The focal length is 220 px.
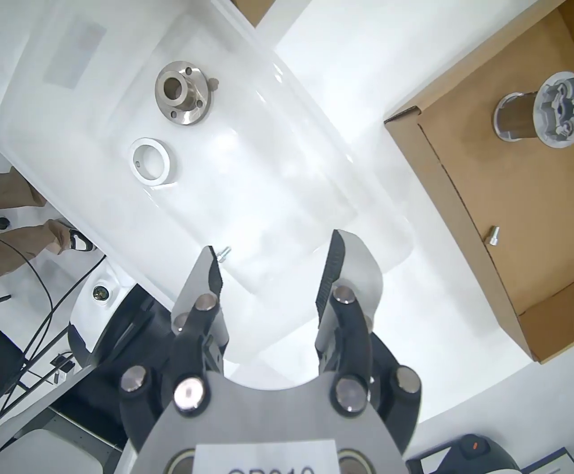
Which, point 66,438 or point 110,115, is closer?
point 110,115

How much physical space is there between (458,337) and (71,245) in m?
1.285

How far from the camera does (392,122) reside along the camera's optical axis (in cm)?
18.2

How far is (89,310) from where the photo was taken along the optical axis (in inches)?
24.96

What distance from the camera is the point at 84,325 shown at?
2.141 ft

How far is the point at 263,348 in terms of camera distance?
0.334m

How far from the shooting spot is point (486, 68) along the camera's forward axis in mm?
176

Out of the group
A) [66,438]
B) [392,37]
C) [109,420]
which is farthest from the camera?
[109,420]

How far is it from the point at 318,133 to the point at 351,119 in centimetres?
3.5

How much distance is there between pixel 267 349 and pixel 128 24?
0.438 metres

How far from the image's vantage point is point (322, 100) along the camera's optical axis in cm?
20.6

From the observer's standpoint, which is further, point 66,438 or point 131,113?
point 66,438

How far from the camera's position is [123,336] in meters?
0.664

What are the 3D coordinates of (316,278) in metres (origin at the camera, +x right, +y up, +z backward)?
(0.046, -0.055, -0.279)

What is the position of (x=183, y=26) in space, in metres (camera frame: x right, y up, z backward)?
(-0.095, 0.205, -0.192)

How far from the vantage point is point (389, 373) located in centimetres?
7.0

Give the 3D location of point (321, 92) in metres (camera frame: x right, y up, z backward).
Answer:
(0.039, 0.141, -0.203)

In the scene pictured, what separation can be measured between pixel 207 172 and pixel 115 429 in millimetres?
708

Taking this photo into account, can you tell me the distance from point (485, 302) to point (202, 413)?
1.173 ft

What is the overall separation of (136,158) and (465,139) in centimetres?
34.8

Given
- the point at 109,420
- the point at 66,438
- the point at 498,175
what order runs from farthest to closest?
the point at 109,420 > the point at 66,438 > the point at 498,175

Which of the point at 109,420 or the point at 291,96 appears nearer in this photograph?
the point at 291,96

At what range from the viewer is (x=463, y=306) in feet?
0.886
